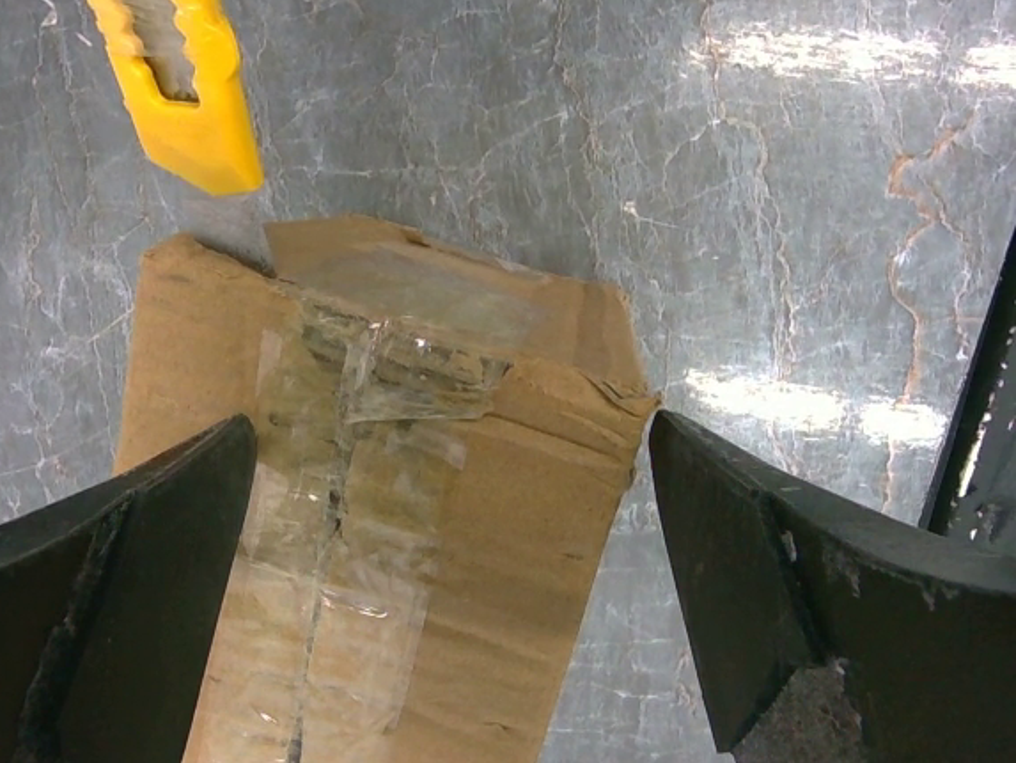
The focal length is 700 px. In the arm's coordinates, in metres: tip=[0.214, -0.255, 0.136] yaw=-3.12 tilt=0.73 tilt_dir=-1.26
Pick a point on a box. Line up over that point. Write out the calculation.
Box: at (451, 401)
Where the gripper would land: (451, 430)
Error right in the image ≈ 0.002 m
Error up in the image ≈ 0.009 m
Image right, in the arm's axes = (cos(yaw), sin(yaw)) = (cos(-3.12), sin(-3.12)) = (-1.000, -0.022)
Image up, in the arm's axes = (-sin(yaw), cos(yaw)) = (0.022, -1.000)
Move = error right * image right + error up * image up = 0.002 * (-1.000, -0.022) + 0.009 * (0.022, -1.000) = (-0.002, -0.009) m
New position = tip + move = (0.214, -0.255) + (-0.002, -0.009) = (0.212, -0.264) m
Distance to move = sqrt((-0.002)^2 + (-0.009)^2) = 0.009 m
Already lined up (within 0.02 m)? 0.009 < 0.02, so yes
